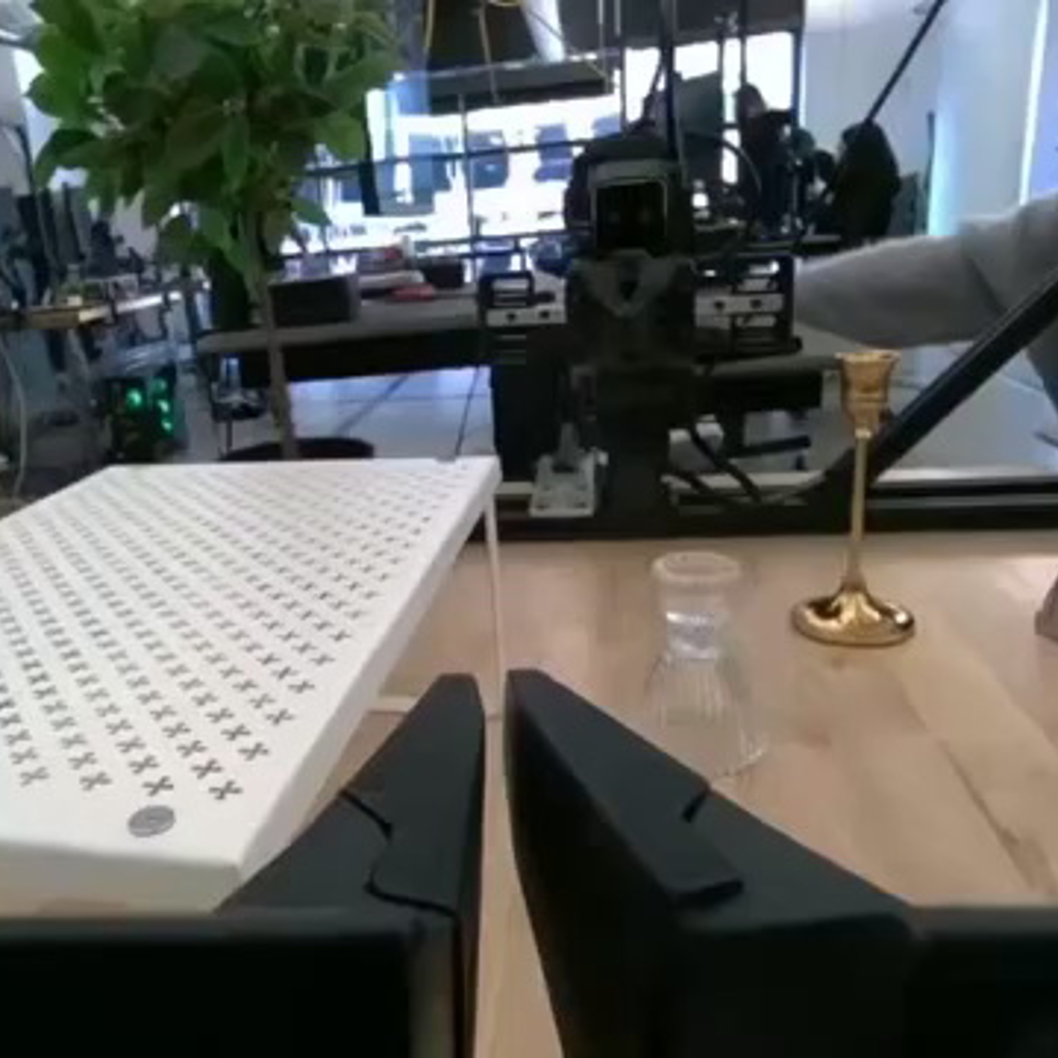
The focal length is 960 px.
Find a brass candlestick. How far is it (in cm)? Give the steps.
Pixel: (844, 618)
Opposite edges: (855, 354), (855, 645)
Size in the image = 645 − 354 = 291 px
Real size ≈ 16.3 cm
Distance from the camera = focal length × real size / size in the image = 960 × 16.3 / 291 = 53.8 cm
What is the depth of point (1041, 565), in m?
0.62
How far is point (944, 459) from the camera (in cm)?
79.6
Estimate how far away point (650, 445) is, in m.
0.74
